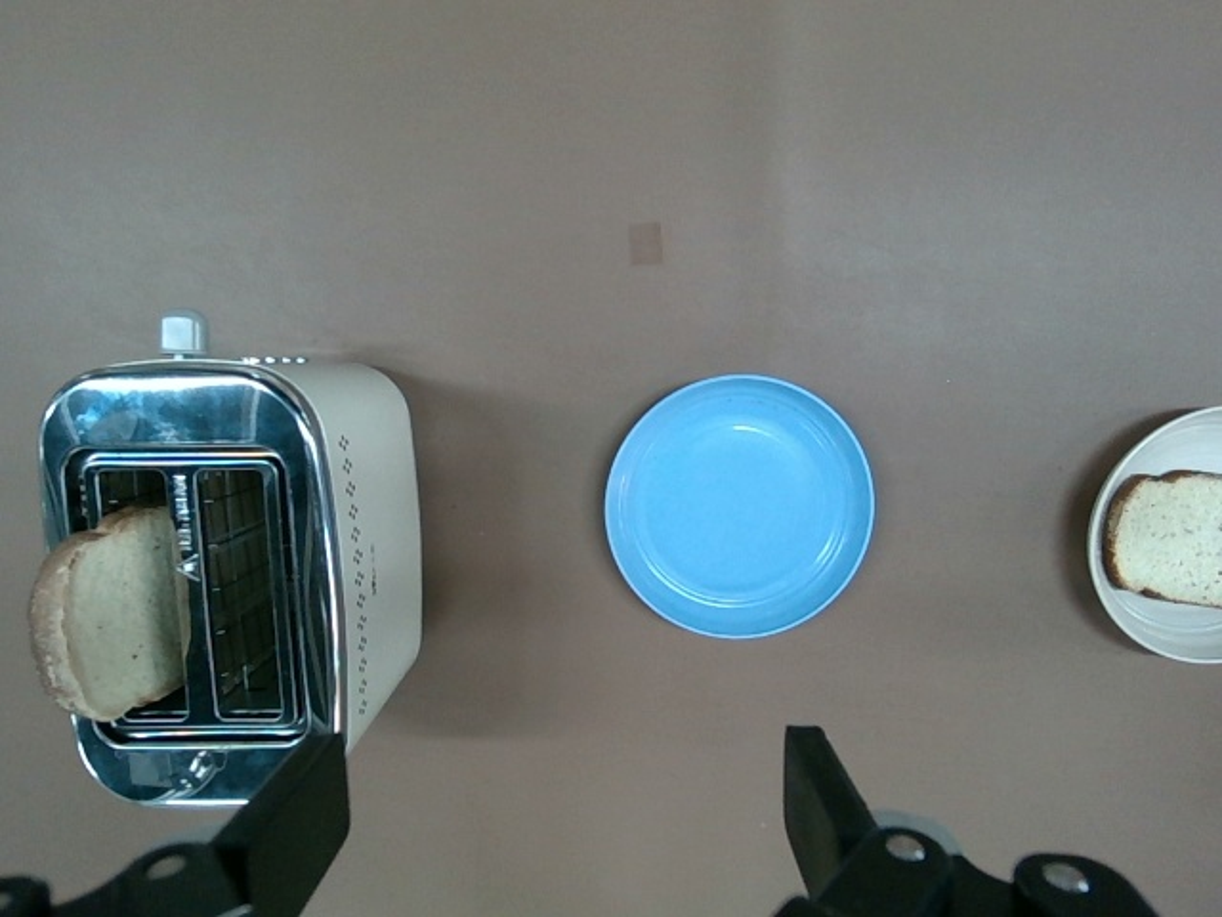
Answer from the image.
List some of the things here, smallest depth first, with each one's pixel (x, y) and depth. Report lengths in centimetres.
1. bread slice: [109, 606], 37.2 cm
2. silver toaster: [289, 490], 38.5 cm
3. bread slice: [1163, 533], 54.8 cm
4. white plate: [1194, 440], 54.9 cm
5. blue plate: [739, 505], 55.9 cm

